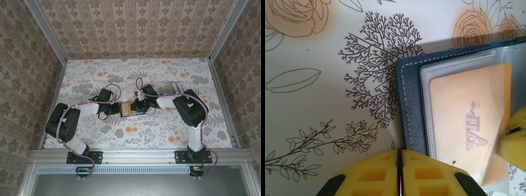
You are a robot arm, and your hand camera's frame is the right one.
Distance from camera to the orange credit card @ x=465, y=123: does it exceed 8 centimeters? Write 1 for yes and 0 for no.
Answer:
1
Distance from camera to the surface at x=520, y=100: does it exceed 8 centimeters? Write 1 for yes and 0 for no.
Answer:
1
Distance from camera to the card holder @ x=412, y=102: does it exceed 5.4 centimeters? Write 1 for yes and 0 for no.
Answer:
1
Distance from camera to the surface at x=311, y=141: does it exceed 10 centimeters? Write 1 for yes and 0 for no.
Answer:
0
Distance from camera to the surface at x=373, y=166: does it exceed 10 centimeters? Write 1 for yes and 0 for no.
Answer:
0
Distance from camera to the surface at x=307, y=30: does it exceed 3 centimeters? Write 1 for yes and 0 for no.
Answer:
1
